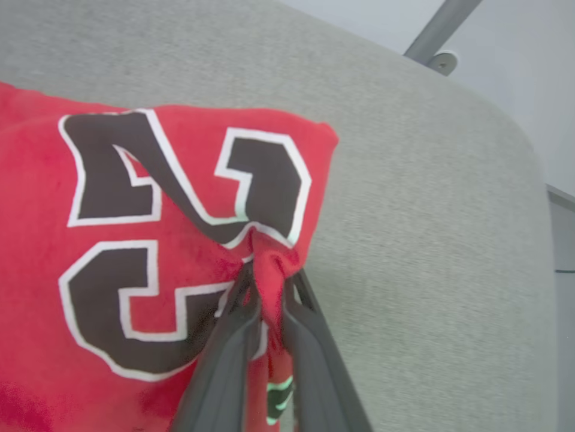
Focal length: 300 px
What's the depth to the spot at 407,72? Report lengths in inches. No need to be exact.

12 inches

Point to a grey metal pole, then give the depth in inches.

439,27, 18 inches

